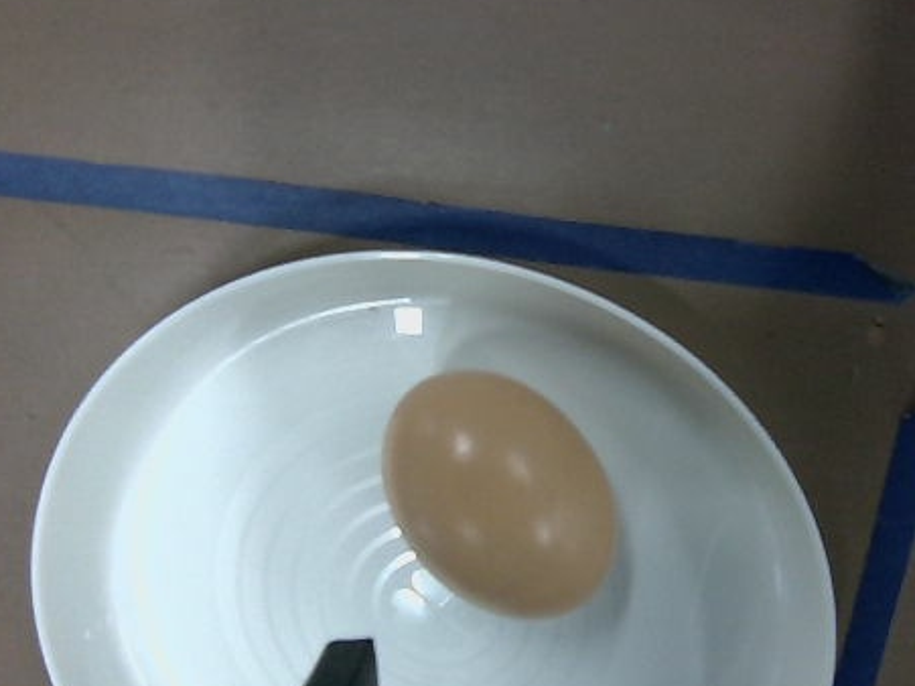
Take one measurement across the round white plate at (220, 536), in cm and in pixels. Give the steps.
Actual size: about 17.6 cm
Edges: (35, 549), (822, 549)
Apparent size = 822 - 35 = 787 px
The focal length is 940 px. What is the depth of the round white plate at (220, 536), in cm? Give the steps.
Depth = focal length * actual size / apparent size = 940 * 17.6 / 787 = 21.0 cm
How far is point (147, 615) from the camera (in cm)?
22.9
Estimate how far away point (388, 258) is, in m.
0.190
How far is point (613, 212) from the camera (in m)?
0.200
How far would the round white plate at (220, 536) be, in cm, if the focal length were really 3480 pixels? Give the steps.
Depth = focal length * actual size / apparent size = 3480 * 17.6 / 787 = 77.8 cm
